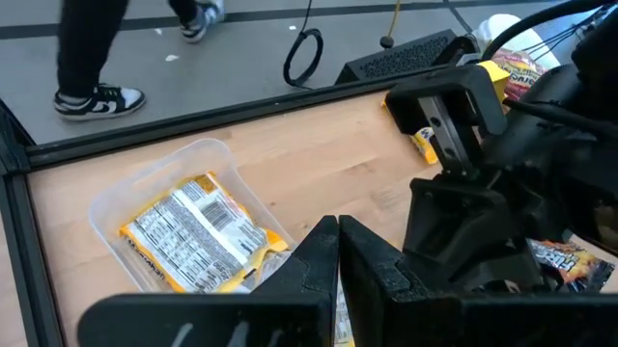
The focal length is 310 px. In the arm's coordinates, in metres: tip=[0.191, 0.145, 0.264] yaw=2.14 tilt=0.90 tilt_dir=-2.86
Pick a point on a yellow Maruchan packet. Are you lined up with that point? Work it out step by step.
Yellow Maruchan packet: pixel (200, 242)
Where the gripper would land if lowered straight down: (237, 309)
Gap right in the image: about -0.049 m
Gap up in the image: about 0.060 m
Image right, in the arm's axes = (cos(yaw), sin(yaw)) = (cos(2.14), sin(2.14)) = (-0.539, 0.842)
Image up, in the arm's axes = (-sin(yaw), cos(yaw)) = (-0.842, -0.539)
Move = gap right * image right + gap up * image up = -0.049 * (-0.539, 0.842) + 0.060 * (-0.842, -0.539) = (-0.024, -0.074) m
New position = tip + move = (0.191, 0.145) + (-0.024, -0.074) = (0.167, 0.071) m
Length of the move = sqrt((-0.024)^2 + (-0.074)^2) = 0.078 m
Lined up (within 0.02 m)? 0.078 >= 0.02, so no
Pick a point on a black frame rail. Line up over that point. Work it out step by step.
Black frame rail: pixel (26, 158)
Where the gripper would land if lowered straight down: (237, 309)
Gap right in the image: about -0.229 m
Gap up in the image: about 0.131 m
Image right, in the arm's axes = (cos(yaw), sin(yaw)) = (cos(2.14), sin(2.14)) = (-0.539, 0.842)
Image up, in the arm's axes = (-sin(yaw), cos(yaw)) = (-0.842, -0.539)
Move = gap right * image right + gap up * image up = -0.229 * (-0.539, 0.842) + 0.131 * (-0.842, -0.539) = (0.013, -0.263) m
New position = tip + move = (0.191, 0.145) + (0.013, -0.263) = (0.204, -0.118) m
Length of the move = sqrt(0.013^2 + (-0.263)^2) = 0.263 m
Lined up before moving (within 0.02 m)? 0.263 >= 0.02, so no
